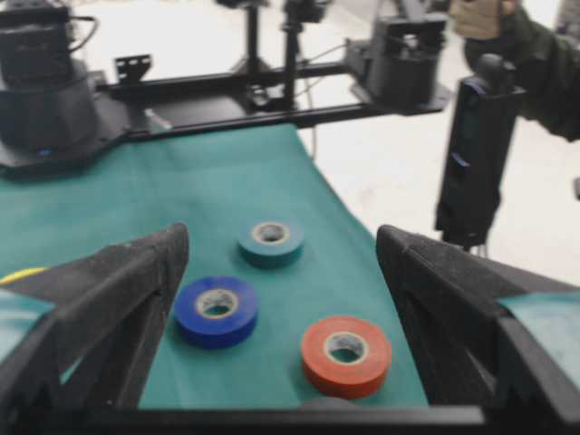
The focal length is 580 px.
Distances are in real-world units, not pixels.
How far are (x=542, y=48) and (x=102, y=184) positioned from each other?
2.031 ft

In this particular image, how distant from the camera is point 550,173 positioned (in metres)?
2.27

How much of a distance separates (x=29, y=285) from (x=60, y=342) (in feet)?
0.07

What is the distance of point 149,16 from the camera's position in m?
3.31

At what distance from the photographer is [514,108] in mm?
378

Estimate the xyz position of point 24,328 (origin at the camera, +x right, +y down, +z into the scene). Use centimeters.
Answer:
(-4.2, 1.9, 9.3)

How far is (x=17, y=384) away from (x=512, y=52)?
2.737ft

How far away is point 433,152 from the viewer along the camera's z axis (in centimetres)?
258.5

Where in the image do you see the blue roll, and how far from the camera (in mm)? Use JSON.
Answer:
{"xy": [217, 326], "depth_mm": 498}

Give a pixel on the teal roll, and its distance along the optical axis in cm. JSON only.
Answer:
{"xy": [270, 254], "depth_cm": 58.5}

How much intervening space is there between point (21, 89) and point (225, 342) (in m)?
0.42

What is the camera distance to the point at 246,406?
455 millimetres

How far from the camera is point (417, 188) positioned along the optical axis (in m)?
2.33

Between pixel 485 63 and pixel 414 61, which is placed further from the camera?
pixel 414 61

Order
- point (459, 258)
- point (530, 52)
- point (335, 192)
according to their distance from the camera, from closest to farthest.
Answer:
1. point (459, 258)
2. point (335, 192)
3. point (530, 52)

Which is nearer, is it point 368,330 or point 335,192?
point 368,330

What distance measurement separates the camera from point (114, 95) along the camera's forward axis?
3.031 feet

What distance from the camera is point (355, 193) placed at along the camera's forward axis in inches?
89.66

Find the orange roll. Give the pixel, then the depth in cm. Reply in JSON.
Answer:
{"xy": [345, 372], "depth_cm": 46.2}

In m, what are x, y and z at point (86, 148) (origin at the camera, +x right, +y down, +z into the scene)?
(-0.251, -0.084, 0.739)

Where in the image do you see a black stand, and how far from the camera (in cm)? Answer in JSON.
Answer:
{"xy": [475, 154], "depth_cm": 40.1}
